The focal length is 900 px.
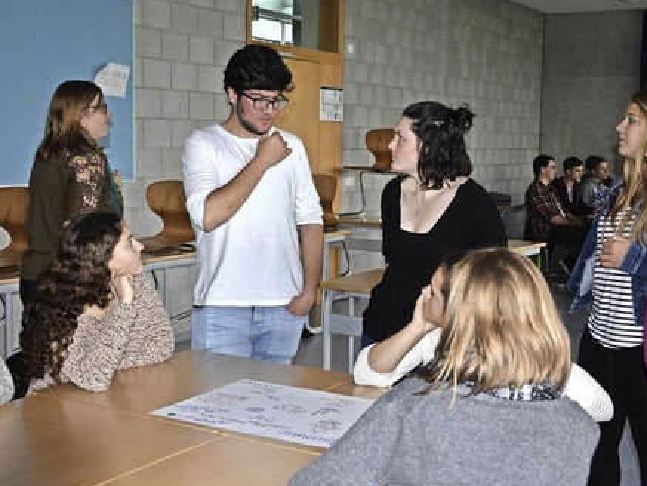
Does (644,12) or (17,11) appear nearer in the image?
(17,11)

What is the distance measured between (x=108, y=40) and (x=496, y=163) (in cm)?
593

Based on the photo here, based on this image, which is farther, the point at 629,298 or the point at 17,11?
the point at 17,11

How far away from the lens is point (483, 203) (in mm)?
2465

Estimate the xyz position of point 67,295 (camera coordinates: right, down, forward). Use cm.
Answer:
(-67, 14, 235)

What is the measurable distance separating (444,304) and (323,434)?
0.51 m

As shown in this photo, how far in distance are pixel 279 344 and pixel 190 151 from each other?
0.61m

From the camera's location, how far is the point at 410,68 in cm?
852

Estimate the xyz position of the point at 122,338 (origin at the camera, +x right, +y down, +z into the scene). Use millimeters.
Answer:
(-510, 242, 2279)

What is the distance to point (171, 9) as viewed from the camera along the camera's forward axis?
5773mm

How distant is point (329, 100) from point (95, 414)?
5.62m

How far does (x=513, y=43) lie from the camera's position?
1059cm

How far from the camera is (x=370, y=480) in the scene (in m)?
1.35

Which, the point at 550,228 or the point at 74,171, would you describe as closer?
the point at 74,171

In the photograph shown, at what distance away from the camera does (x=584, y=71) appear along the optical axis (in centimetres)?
1111

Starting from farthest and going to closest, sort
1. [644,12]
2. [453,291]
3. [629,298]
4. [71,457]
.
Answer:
[644,12], [629,298], [71,457], [453,291]

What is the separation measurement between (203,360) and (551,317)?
1290 millimetres

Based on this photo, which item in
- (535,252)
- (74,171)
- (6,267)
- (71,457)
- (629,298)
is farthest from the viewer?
(535,252)

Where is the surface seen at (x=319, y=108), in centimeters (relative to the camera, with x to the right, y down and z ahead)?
(-4, -108, 726)

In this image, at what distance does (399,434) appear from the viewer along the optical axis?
133 centimetres

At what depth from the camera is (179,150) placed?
5.98m

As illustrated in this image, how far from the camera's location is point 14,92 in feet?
15.9

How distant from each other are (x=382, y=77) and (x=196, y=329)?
19.1 feet
